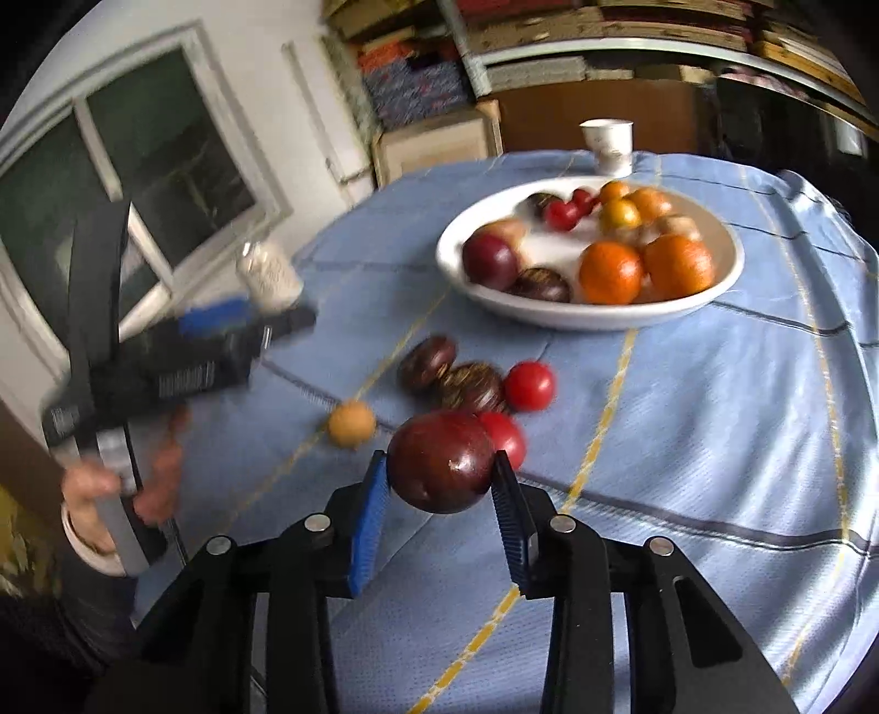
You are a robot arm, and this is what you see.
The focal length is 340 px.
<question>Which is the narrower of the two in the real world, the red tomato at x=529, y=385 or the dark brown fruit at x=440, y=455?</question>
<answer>red tomato</answer>
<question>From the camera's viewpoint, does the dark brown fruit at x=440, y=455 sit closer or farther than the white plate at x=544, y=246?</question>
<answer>closer</answer>
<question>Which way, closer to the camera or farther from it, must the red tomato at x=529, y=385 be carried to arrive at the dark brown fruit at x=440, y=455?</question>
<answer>closer</answer>
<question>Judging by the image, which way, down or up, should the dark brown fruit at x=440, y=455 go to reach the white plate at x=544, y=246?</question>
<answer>up</answer>
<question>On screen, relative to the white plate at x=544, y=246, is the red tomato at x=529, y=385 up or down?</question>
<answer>down</answer>
